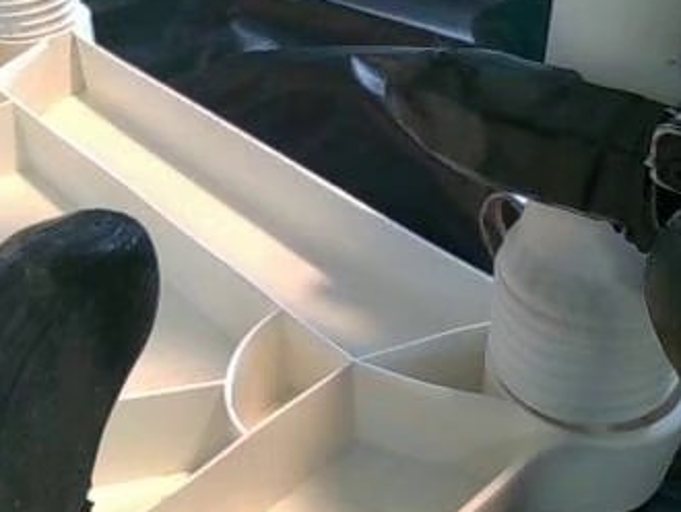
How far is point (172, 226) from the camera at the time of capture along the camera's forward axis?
26.2cm

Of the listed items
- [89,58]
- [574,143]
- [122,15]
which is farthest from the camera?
[122,15]

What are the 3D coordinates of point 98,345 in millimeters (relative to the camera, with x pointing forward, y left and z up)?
(84, 24, -9)

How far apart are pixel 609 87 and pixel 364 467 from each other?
0.109 metres

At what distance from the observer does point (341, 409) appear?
21.0 cm

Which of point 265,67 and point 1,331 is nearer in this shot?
point 1,331

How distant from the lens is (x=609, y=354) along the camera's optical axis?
0.193 meters

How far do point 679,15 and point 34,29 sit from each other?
297mm

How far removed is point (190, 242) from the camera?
0.837 feet

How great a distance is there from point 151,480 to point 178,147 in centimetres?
14.8

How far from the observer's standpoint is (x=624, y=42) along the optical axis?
6.20 inches

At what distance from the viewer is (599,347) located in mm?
193

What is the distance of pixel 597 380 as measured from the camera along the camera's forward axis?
0.646ft

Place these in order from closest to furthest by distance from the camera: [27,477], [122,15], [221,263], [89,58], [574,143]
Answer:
[27,477] < [574,143] < [221,263] < [89,58] < [122,15]

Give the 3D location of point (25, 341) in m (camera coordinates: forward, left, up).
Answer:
(0.072, 0.027, -0.007)

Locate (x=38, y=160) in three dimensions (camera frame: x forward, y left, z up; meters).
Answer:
(0.316, 0.113, 0.036)

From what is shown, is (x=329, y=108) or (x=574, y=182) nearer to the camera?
(x=574, y=182)

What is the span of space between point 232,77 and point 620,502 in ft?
0.850

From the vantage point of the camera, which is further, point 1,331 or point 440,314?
point 440,314

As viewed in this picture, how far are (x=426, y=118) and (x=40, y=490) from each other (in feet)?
0.429

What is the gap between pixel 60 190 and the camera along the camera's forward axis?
30.7 cm

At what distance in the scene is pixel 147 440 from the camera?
0.204 m

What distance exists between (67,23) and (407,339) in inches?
8.76
